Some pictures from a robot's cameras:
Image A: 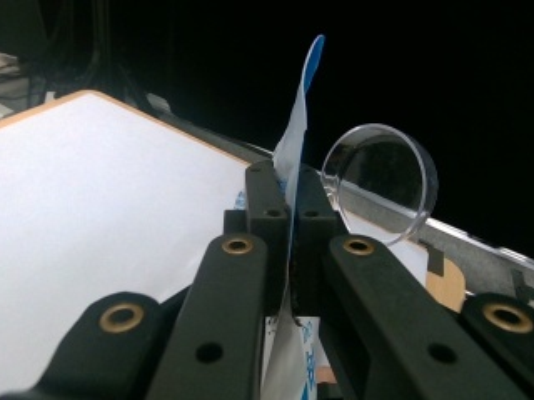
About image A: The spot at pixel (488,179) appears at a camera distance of 49.7 inches.
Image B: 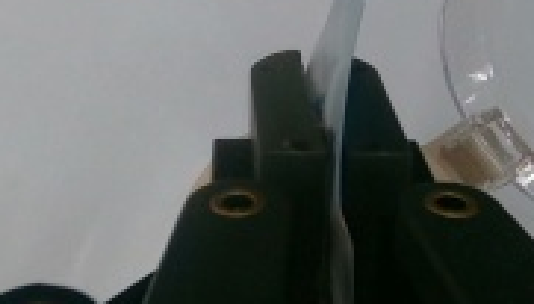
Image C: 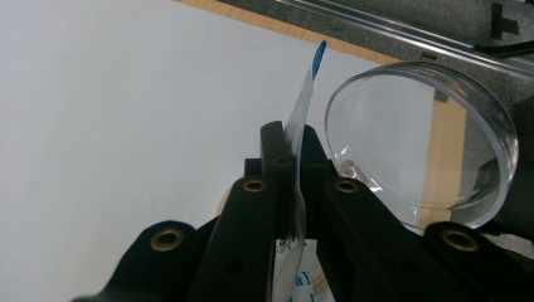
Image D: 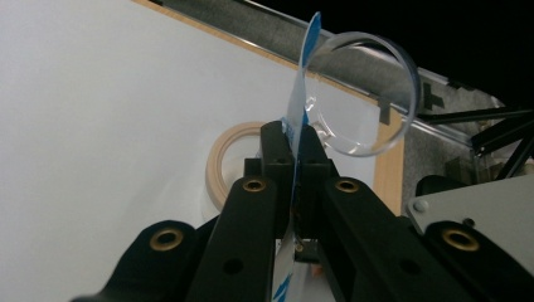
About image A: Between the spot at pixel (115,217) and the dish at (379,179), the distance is 9.9 inches.
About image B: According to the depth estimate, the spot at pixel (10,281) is 9.3 inches from the camera.
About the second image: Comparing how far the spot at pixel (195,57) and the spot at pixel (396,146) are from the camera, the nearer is the spot at pixel (396,146).
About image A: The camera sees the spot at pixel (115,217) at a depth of 13.8 inches.
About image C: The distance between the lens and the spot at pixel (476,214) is 4.1 inches.
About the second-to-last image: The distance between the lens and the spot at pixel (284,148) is 3.8 inches.
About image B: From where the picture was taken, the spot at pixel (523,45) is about 11.4 inches away.
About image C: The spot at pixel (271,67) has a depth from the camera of 11.5 inches.
